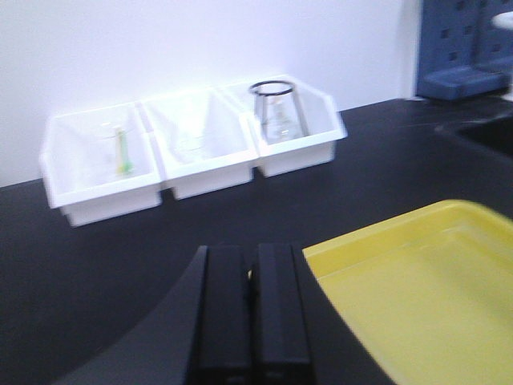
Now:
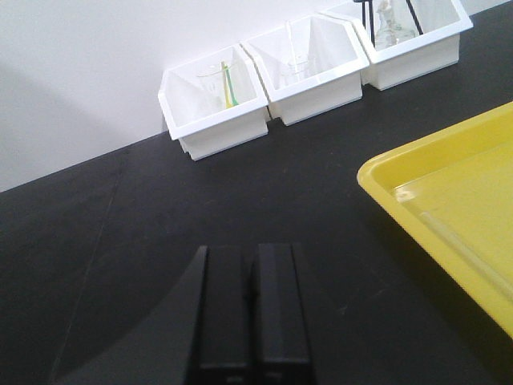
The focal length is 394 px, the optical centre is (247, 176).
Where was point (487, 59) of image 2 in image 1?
[353, 163]
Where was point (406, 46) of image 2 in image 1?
[291, 145]
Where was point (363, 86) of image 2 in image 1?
[253, 169]
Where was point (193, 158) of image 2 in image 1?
[74, 224]
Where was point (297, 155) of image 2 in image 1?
[186, 239]
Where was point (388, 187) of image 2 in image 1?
hidden
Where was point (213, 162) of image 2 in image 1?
[96, 234]
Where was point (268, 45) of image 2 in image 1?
[167, 109]
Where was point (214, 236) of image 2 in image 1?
[91, 335]
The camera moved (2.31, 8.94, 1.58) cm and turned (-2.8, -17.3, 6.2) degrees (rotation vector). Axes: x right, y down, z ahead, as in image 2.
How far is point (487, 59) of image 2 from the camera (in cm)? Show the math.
Match in image 1: (353, 163)
Lens distortion: small
Without the rotation = (353, 163) rotated by (2.8, 17.3, -6.2) degrees = (494, 120)
Parallax in y = 120 − 59 = 61 px
Pixels from centre = 120 − 176 = -56 px
Depth = (focal length × move down − pixels from centre × move ahead) / parallax = (394 × 8.94 − (-56) × 1.58) / 61 = (3522.36 − (-88.48)) / 61 = 3610.84 / 61 = 59.2 cm
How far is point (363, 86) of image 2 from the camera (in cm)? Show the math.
Match in image 1: (253, 169)
Lens distortion: small
Without the rotation = (253, 169) rotated by (2.8, 17.3, -6.2) degrees = (374, 141)
Parallax in y = 141 − 86 = 55 px
Pixels from centre = 141 − 176 = -35 px
Depth = (focal length × move down − pixels from centre × move ahead) / parallax = (394 × 8.94 − (-35) × 1.58) / 55 = (3522.36 − (-55.3)) / 55 = 3577.66 / 55 = 65.0 cm
